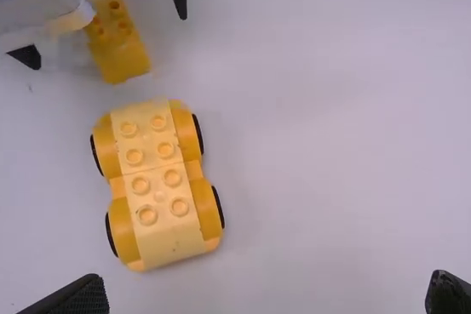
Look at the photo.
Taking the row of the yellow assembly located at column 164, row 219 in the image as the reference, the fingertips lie below it.
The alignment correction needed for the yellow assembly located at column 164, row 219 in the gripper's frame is 5.0 cm to the left and 2.3 cm down.
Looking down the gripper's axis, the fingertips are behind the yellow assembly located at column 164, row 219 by 6.8 cm.
